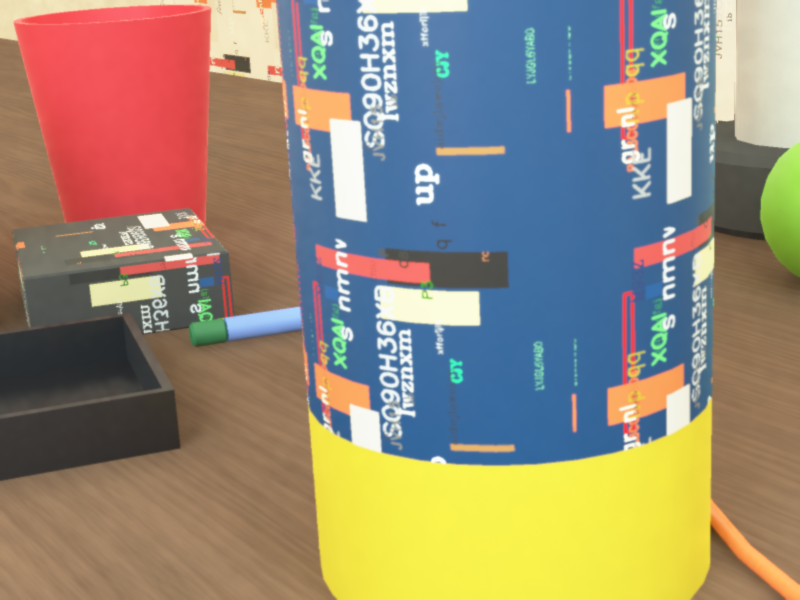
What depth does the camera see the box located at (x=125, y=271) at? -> about 0.47 metres
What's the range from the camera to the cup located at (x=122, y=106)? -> about 0.55 metres
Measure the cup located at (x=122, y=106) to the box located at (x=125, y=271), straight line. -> about 0.10 metres
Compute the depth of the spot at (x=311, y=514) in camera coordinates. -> about 0.34 metres
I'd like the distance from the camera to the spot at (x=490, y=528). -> about 0.26 metres
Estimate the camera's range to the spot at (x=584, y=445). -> about 0.26 metres
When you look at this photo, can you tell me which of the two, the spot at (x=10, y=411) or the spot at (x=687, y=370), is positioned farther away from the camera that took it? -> the spot at (x=10, y=411)
